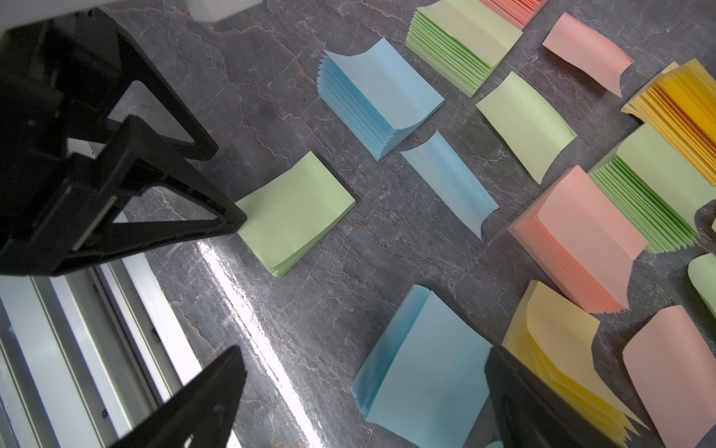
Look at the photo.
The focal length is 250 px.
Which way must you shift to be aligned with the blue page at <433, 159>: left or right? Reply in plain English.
In this image, the blue page at <433, 159> sits on the gripper's right.
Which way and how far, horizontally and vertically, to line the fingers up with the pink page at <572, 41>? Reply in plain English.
To center the pink page at <572, 41> on the tool axis, the gripper moves 20.3 cm to the right and 12.2 cm up.
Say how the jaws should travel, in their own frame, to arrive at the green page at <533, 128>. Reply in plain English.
Measured from the fingertips in gripper coordinates, the green page at <533, 128> lies 14.9 cm to the right, 5.4 cm up and 17.4 cm forward.
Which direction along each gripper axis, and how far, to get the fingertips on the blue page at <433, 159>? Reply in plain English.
Measured from the fingertips in gripper coordinates, the blue page at <433, 159> lies 5.7 cm to the right, 3.3 cm up and 15.1 cm forward.
